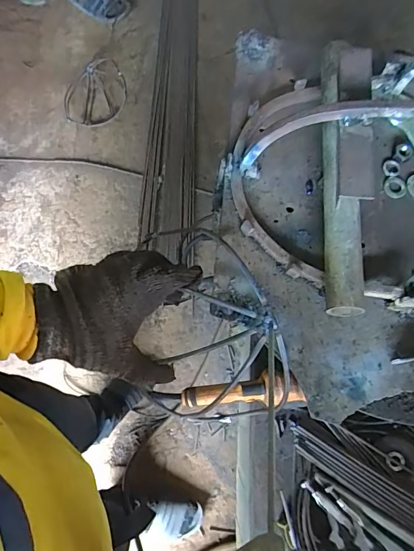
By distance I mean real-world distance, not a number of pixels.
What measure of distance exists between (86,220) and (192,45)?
2.674 feet

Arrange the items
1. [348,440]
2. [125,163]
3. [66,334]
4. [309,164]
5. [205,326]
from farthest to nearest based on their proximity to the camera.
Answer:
[125,163] → [205,326] → [348,440] → [309,164] → [66,334]

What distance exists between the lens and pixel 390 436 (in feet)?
2.11

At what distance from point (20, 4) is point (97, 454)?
1696 millimetres

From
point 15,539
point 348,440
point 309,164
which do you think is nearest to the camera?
point 15,539

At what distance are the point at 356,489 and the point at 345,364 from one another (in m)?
0.35

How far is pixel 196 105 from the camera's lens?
4.821 ft

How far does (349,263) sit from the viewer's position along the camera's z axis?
1.153ft

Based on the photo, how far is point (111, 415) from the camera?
3.392 ft

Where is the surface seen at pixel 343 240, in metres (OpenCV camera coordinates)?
(0.121, -0.031, 0.359)

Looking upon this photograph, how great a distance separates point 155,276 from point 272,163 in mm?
178

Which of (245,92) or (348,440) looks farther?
(348,440)

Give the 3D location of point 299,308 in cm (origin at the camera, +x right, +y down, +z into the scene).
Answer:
(8.7, 3.1, 38.1)

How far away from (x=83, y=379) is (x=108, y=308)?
89.5 cm

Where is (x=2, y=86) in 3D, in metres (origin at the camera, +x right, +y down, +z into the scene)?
(-0.814, -0.756, 1.611)

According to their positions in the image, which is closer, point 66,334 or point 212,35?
point 66,334

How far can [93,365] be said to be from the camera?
377mm

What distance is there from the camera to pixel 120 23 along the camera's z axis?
5.152 ft

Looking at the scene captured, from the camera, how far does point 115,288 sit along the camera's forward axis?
370mm

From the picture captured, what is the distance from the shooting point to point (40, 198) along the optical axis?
137.0 cm

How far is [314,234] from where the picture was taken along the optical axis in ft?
1.32

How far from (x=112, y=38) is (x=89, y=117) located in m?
0.35

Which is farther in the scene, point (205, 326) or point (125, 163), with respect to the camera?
point (125, 163)
